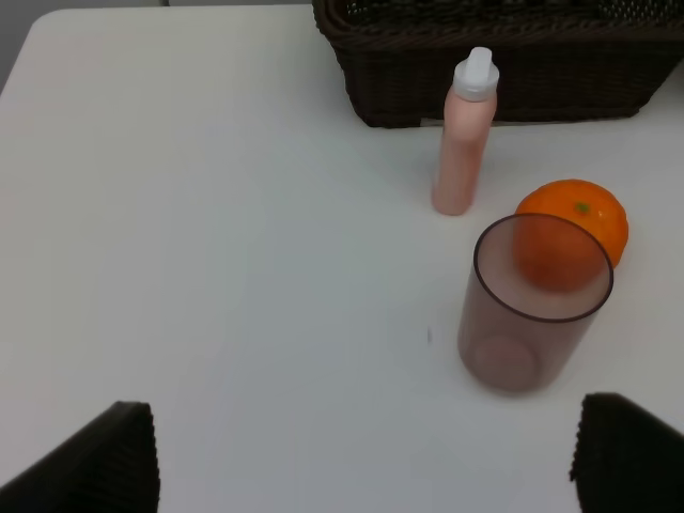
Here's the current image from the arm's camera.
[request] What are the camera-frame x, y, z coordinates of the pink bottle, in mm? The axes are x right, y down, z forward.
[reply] (83, -97, 412)
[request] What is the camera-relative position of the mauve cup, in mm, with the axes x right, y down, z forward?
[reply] (116, 18, 379)
